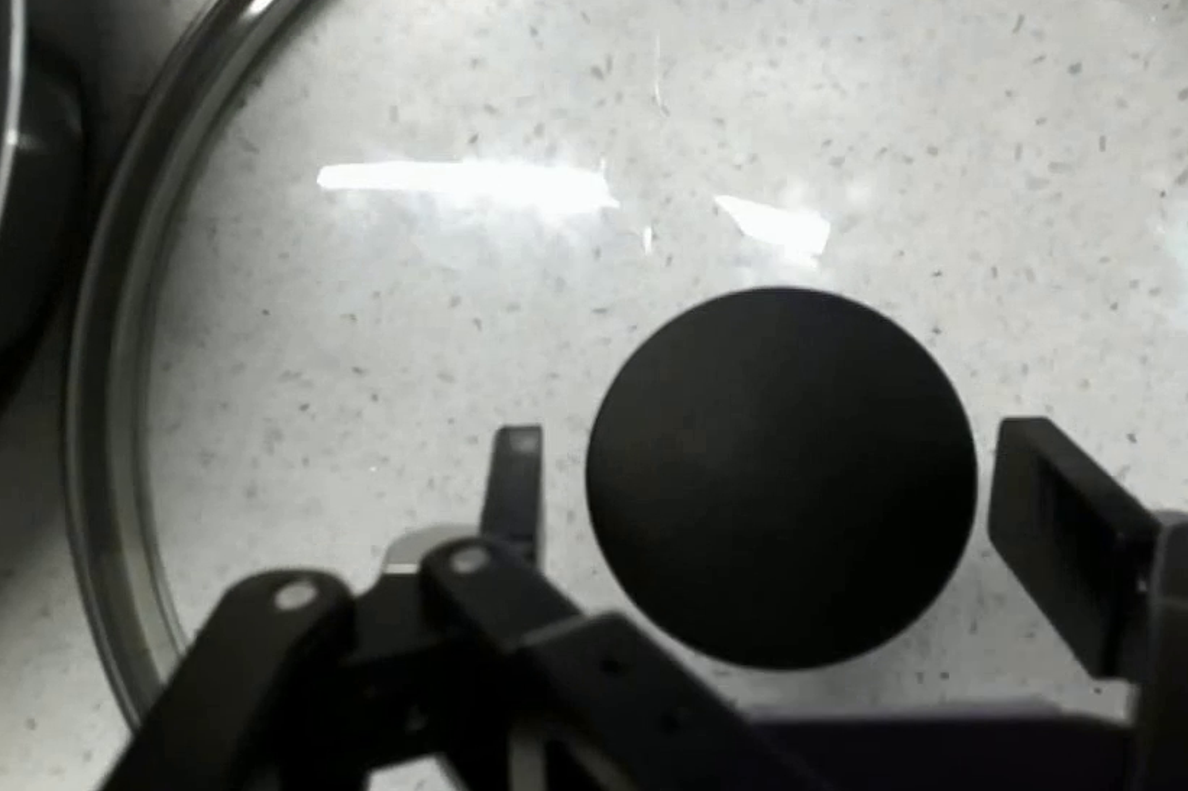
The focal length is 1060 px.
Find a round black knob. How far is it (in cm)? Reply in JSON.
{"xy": [782, 463], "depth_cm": 15.7}
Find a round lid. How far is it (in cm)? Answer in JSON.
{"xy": [583, 91], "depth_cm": 22.3}
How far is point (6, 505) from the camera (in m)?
0.234
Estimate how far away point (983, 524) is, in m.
0.220
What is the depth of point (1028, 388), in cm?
22.0
